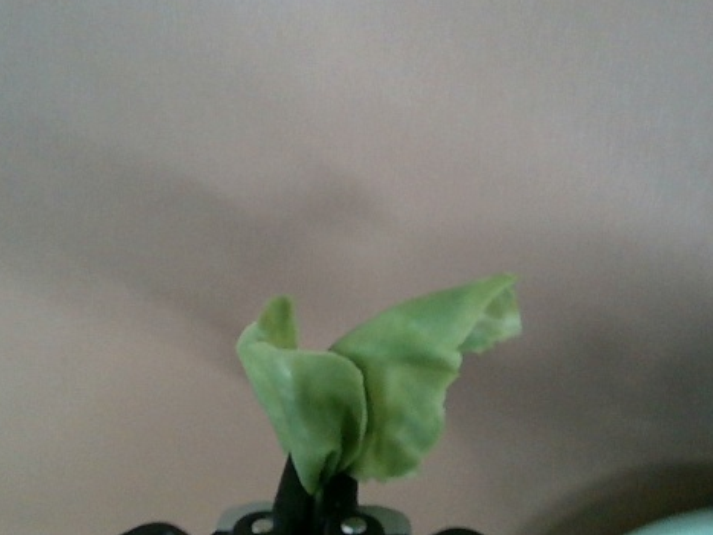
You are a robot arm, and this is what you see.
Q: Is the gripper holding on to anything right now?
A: Yes, it is holding a green leaf that looks like lettuce.
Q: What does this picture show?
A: It shows a black gripper with a wavy green leaf, seen against a plain beige background with soft shadows.
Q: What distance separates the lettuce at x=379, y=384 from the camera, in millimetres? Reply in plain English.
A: Close to 133 mm.
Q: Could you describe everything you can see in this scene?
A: A crumpled, leafy green piece that looks like lettuce stands up from the black tips of a gripper at the bottom of the view. Behind it is a plain, pinkish-beige surface with soft, blurry shadows across it. Part of a rounded pale teal object peeks in at the bottom right corner.
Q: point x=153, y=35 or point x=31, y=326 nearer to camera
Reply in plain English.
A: Should be point x=153, y=35.
